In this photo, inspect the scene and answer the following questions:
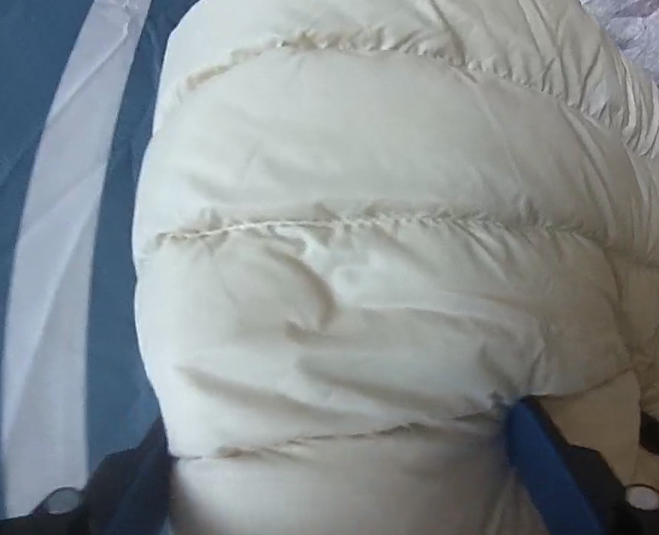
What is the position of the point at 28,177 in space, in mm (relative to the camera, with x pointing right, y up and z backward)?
(-109, 33, -140)

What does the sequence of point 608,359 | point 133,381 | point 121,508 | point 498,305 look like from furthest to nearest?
point 133,381
point 608,359
point 498,305
point 121,508

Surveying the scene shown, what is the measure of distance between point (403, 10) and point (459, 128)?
0.034 m

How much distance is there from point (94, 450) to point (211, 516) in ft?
0.221

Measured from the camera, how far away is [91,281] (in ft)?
0.472

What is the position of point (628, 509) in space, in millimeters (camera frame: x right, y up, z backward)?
(52, -42, -60)

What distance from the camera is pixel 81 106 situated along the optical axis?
15.8cm

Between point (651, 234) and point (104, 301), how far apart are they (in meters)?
0.187

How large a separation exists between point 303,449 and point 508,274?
2.25 inches

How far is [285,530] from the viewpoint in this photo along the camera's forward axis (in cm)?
8.0

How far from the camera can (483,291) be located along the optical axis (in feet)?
0.307

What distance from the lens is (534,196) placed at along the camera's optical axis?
10.1 cm

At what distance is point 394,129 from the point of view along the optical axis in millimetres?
96

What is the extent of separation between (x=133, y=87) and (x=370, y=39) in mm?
120

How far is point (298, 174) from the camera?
0.094 metres

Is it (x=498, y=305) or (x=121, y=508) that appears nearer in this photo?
(x=121, y=508)

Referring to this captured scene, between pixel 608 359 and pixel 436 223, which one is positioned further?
pixel 608 359

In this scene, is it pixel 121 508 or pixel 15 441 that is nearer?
pixel 121 508

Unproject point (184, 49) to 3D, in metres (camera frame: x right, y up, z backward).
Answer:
(-0.041, 0.061, -0.115)

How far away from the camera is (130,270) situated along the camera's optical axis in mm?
153

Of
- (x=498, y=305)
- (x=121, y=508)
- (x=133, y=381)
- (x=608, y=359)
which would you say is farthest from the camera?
(x=133, y=381)

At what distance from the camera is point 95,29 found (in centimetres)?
16.9

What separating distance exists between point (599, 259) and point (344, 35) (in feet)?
0.294
